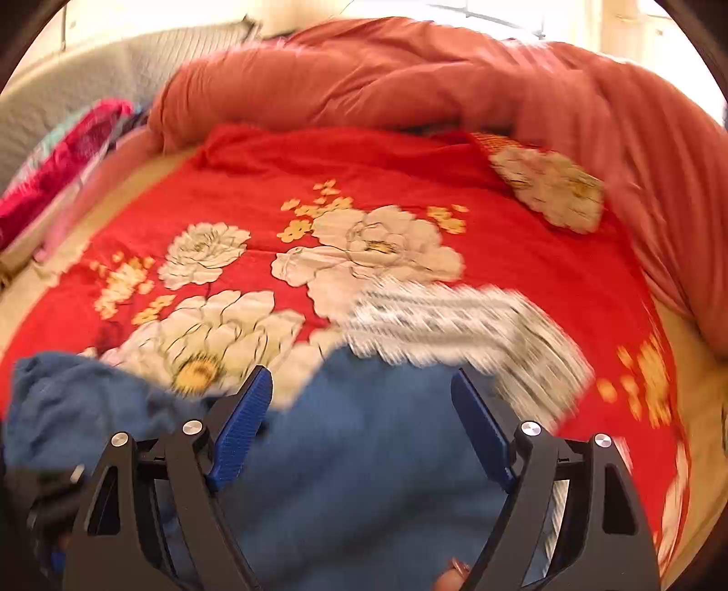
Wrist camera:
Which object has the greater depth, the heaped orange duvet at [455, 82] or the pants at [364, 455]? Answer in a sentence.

The heaped orange duvet is further away.

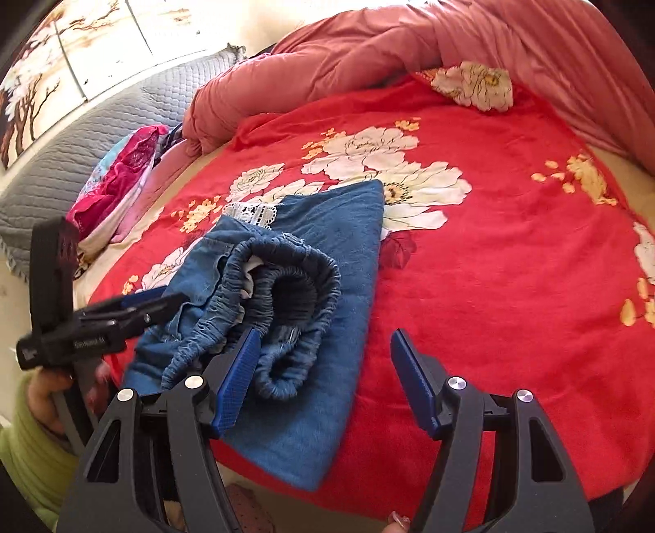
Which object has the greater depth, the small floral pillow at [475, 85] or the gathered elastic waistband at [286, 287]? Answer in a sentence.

The small floral pillow is further away.

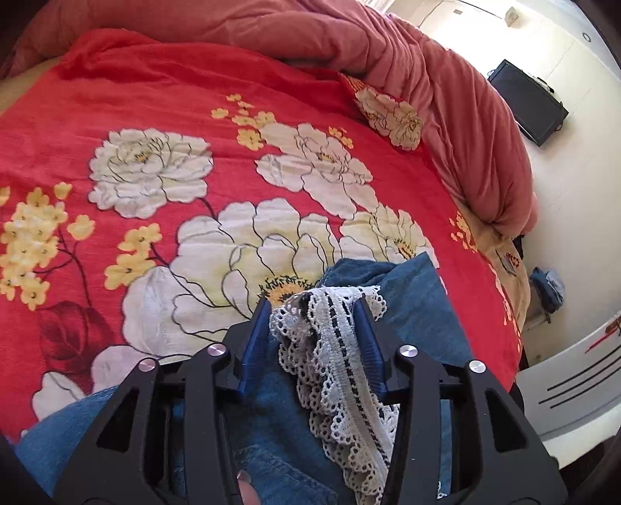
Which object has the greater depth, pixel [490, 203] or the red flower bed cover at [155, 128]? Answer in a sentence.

Pixel [490, 203] is further away.

